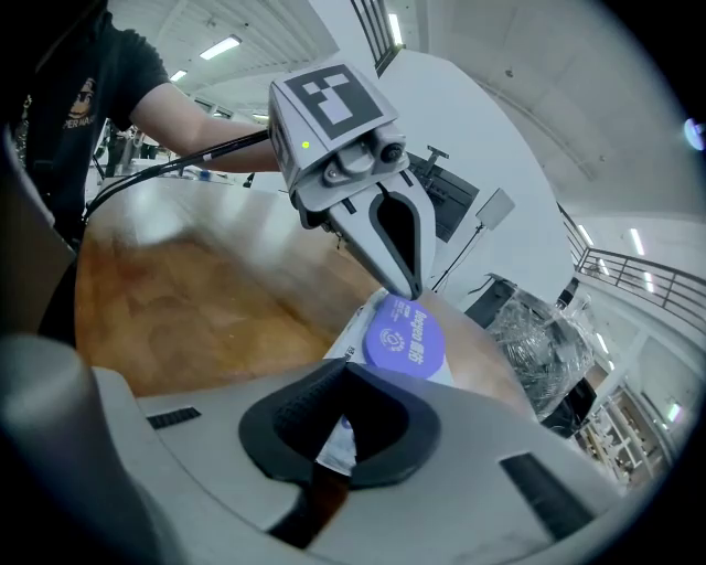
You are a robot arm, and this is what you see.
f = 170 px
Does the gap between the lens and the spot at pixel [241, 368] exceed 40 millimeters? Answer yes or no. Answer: yes
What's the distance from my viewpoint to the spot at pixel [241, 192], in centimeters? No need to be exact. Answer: 41
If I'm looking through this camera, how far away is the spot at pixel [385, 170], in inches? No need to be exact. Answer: 5
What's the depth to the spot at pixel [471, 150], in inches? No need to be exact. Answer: 57
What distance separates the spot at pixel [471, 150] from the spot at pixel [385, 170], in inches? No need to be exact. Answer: 98
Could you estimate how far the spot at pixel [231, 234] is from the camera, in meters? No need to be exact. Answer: 0.21
